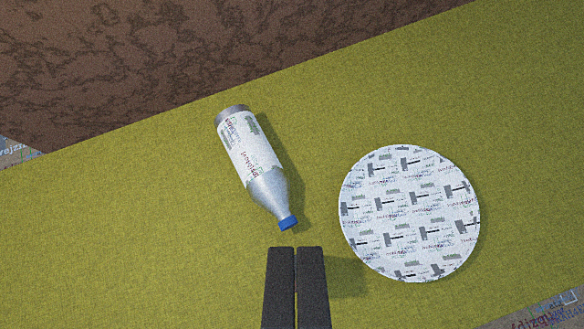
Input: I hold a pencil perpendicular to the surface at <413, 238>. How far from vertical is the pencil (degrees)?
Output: 0°.
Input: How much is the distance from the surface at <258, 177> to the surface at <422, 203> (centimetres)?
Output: 27.1 centimetres.
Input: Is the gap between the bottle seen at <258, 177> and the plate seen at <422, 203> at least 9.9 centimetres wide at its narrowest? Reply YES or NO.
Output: NO.
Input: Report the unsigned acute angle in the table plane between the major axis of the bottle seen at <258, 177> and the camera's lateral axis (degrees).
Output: 62°.
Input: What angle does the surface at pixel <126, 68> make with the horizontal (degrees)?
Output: 90°.
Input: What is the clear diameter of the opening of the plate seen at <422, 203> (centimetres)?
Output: 21.3 centimetres.
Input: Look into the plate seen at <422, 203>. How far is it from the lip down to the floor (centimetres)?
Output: 2.2 centimetres.
